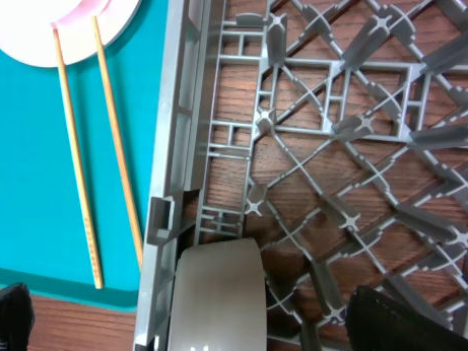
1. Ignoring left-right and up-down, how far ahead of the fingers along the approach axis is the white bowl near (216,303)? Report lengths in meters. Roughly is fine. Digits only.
0.06
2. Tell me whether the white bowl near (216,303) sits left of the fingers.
no
